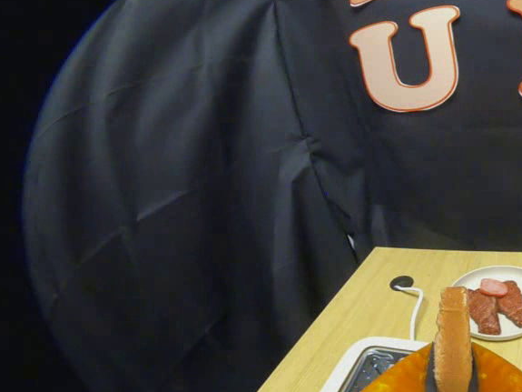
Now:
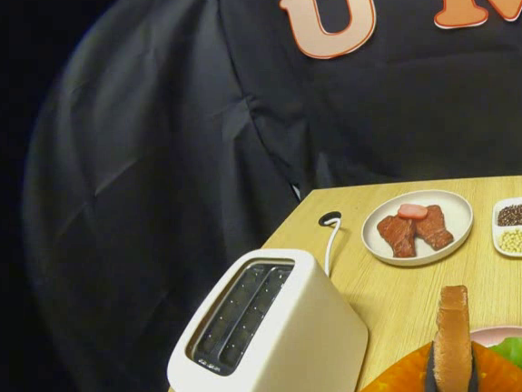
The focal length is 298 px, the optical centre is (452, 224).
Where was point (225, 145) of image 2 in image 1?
[282, 186]
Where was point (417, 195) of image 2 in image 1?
[493, 269]
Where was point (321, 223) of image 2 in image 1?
[393, 287]
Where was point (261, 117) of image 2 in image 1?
[321, 162]
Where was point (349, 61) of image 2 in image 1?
[423, 118]
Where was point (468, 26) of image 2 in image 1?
out of view
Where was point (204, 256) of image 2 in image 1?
[251, 297]
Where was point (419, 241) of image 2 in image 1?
[503, 318]
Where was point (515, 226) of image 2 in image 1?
out of view
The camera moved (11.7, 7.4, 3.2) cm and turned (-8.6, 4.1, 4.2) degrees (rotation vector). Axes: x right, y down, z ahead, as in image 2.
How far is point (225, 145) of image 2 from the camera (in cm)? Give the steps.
Match in image 1: (282, 186)
Lens distortion: too large to triangulate
Depth by eye ≈ 66.3 cm
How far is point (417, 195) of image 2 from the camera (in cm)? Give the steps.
Match in image 1: (493, 269)
Lens distortion: too large to triangulate
Depth by eye ≈ 59.3 cm
